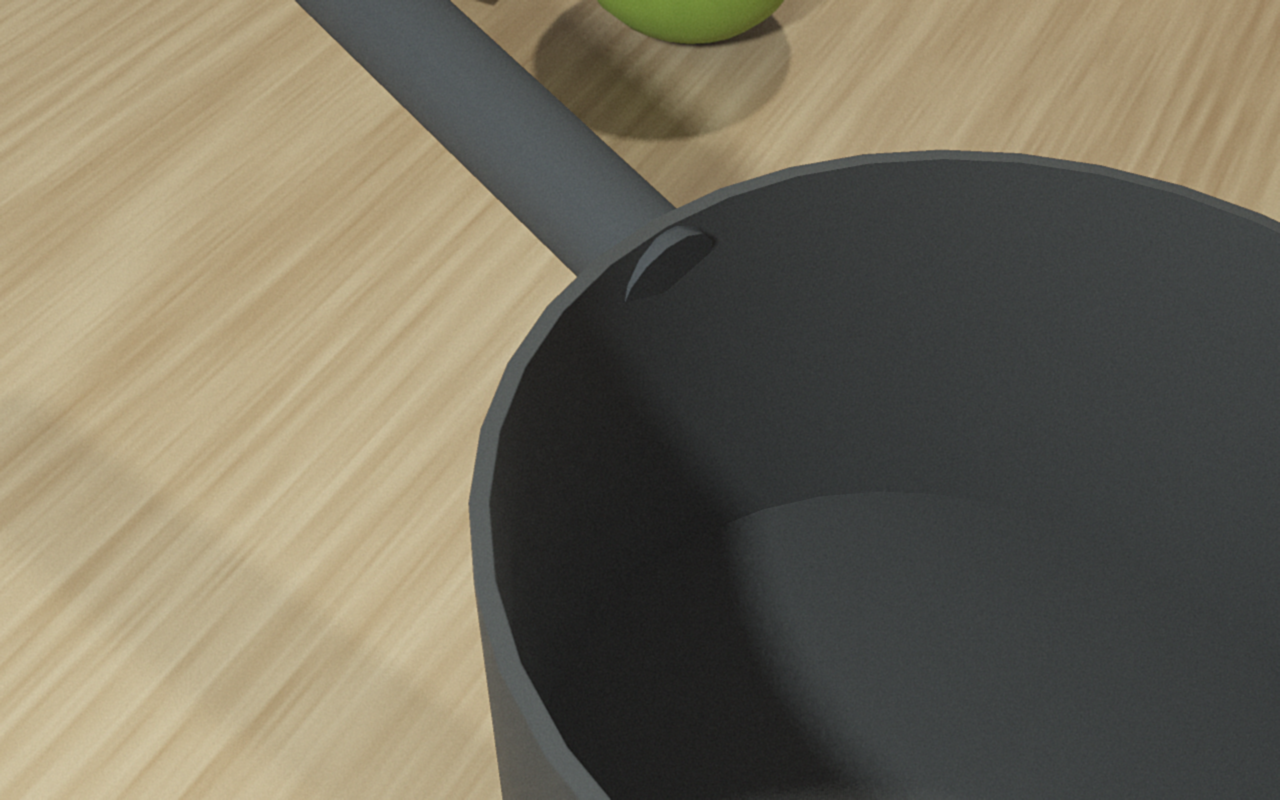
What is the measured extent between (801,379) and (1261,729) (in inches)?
4.53

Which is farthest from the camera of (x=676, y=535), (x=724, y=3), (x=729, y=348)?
(x=724, y=3)

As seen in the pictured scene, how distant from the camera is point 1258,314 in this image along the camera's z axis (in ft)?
0.916

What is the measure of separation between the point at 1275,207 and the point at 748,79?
15.8cm

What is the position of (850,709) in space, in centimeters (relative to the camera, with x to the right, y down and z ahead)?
(4.2, 6.2, 30.3)

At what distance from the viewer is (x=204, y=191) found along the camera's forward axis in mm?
421

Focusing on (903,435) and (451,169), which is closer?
(903,435)

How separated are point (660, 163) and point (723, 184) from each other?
20 mm

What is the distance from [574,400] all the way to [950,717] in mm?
104

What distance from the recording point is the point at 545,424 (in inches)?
10.09

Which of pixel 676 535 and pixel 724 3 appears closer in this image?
pixel 676 535

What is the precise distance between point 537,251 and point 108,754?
17.3cm

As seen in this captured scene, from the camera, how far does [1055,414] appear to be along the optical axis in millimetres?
319

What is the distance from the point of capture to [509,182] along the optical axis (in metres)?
0.278

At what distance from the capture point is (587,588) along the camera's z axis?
30.6 centimetres

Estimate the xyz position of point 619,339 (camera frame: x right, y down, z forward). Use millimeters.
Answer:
(-4, -11, 272)

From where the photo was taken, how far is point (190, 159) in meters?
0.431

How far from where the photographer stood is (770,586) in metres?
0.324

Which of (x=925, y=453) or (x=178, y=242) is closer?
(x=925, y=453)

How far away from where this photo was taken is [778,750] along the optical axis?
0.296m

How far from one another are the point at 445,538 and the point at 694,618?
2.35 inches

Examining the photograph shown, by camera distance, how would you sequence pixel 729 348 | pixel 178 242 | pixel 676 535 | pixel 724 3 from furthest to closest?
pixel 724 3, pixel 178 242, pixel 676 535, pixel 729 348

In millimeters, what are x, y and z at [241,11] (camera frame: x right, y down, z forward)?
(-128, -125, 487)
